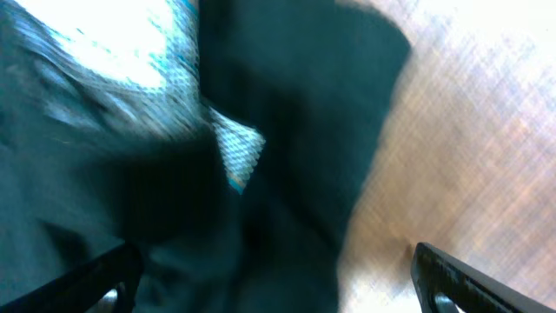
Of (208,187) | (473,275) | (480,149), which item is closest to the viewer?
(473,275)

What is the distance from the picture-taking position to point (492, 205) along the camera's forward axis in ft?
0.300

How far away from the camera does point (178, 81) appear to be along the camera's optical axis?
0.356 feet

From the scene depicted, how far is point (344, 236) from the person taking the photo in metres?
0.104

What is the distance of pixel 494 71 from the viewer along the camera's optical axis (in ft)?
0.284

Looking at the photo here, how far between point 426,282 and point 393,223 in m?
0.020

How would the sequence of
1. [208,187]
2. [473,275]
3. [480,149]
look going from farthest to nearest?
[208,187]
[480,149]
[473,275]

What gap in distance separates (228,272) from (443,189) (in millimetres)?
88

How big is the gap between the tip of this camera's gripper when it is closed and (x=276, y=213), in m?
0.018

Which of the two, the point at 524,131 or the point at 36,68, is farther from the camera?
the point at 36,68

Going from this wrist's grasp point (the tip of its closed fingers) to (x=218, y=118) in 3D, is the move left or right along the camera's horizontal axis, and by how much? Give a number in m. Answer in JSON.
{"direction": "left", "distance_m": 0.022}

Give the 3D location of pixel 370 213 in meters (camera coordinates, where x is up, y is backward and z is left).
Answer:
(-0.020, -0.100, -0.033)

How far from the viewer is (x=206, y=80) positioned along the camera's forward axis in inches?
4.18

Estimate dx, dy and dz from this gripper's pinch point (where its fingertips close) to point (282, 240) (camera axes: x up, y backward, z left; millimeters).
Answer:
(1, -14, -3)

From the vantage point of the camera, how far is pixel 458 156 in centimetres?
9.2

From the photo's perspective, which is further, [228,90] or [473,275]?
[228,90]

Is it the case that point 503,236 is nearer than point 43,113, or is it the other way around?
point 503,236

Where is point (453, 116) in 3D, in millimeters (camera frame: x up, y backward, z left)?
(13, -91, -57)

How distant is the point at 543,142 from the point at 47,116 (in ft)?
0.606

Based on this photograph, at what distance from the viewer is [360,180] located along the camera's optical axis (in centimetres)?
10.0

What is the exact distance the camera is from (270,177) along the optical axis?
0.107 metres

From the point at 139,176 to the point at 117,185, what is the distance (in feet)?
0.035

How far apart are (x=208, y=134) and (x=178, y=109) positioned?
15 mm

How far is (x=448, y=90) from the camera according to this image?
0.295 ft

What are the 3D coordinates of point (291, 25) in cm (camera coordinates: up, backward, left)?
(4.5, -9.6, -0.4)

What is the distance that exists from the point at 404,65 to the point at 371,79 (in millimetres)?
11

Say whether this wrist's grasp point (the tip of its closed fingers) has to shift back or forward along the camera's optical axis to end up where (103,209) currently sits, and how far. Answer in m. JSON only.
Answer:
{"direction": "forward", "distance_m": 0.022}
